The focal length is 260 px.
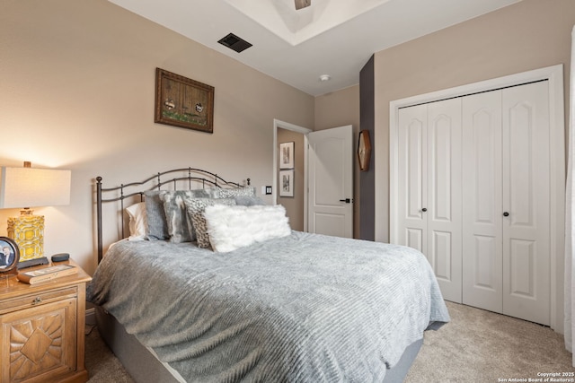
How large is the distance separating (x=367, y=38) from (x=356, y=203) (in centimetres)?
216

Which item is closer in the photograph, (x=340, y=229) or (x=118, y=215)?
(x=118, y=215)

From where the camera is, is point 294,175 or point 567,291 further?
point 294,175

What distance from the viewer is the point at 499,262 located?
7.89 ft

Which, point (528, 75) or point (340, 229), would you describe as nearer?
point (528, 75)

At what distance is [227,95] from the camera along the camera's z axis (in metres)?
3.16

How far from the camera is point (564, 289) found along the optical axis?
195 centimetres

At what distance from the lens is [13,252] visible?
146 centimetres

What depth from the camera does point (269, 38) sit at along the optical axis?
2791mm

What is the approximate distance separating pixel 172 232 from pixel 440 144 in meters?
2.71

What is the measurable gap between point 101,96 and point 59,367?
76.8 inches

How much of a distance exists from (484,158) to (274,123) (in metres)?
2.52

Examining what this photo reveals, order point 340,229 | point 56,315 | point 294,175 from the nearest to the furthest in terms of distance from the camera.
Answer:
1. point 56,315
2. point 340,229
3. point 294,175

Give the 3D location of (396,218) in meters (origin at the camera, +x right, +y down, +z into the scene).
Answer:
(1.25, 0.31, 2.97)

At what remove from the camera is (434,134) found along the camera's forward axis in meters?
2.74

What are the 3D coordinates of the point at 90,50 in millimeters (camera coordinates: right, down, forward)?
(-1608, -1150, 2127)

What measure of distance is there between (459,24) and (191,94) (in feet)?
9.10

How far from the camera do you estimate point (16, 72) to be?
1813 millimetres

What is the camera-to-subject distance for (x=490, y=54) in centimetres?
239

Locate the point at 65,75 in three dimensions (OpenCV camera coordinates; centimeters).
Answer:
(-172, -89, 201)

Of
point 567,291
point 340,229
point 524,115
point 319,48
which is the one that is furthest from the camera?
point 340,229

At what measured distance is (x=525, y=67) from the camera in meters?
2.23

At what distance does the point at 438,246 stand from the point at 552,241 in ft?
2.81
